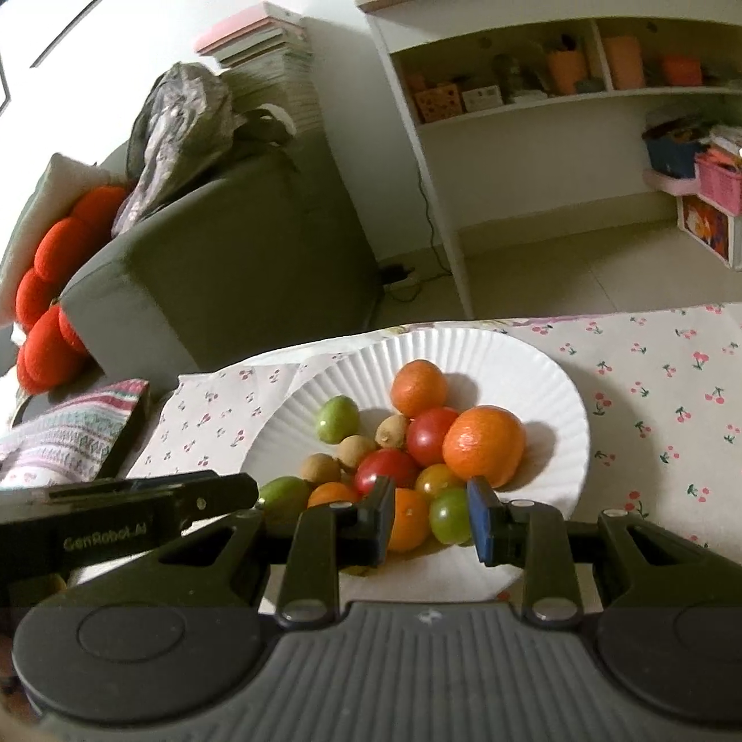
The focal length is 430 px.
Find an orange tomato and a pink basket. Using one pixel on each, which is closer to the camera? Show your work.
Orange tomato: pixel (411, 508), depth ≈ 19.4 cm
Pink basket: pixel (738, 194), depth ≈ 69.8 cm
Compare the depths: 19.4 < 69.8
Answer: orange tomato
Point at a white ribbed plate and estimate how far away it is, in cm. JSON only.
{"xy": [487, 367], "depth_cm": 27.1}
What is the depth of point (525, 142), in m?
1.02
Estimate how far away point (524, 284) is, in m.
1.06
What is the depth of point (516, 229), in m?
1.19
